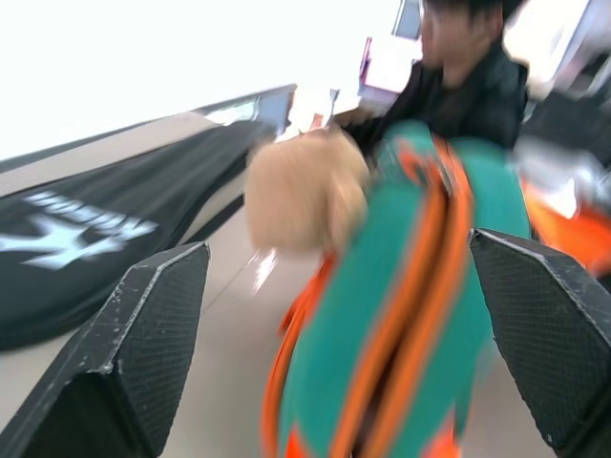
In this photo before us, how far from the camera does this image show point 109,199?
18.71 inches

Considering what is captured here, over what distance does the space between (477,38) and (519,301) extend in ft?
3.372

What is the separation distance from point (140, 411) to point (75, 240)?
0.410 meters

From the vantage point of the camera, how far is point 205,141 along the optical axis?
0.679 metres

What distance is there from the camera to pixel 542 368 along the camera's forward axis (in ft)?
0.234

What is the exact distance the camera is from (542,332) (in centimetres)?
7.1

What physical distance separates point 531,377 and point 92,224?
1.517 feet

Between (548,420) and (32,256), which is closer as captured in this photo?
(548,420)

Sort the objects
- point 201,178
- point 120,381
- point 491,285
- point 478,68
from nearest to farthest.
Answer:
point 120,381 < point 491,285 < point 201,178 < point 478,68

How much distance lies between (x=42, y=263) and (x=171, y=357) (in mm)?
380

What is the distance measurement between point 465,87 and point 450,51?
0.322ft

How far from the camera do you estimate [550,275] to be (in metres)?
0.070

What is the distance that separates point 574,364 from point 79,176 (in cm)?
58.4

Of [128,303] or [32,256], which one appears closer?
[128,303]

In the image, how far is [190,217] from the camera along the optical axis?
48.6cm

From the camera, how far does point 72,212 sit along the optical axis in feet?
1.460

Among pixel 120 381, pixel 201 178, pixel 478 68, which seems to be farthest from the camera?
pixel 478 68

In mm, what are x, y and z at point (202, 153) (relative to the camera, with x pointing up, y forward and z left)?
(128, 629, 172)

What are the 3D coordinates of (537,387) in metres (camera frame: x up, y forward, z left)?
(-0.031, 0.073, -0.046)

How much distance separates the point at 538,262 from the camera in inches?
2.91

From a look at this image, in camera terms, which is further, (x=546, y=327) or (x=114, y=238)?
(x=114, y=238)

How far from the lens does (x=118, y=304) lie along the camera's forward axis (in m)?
0.065

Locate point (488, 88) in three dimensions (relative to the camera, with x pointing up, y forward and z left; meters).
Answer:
(0.351, 0.923, -0.453)
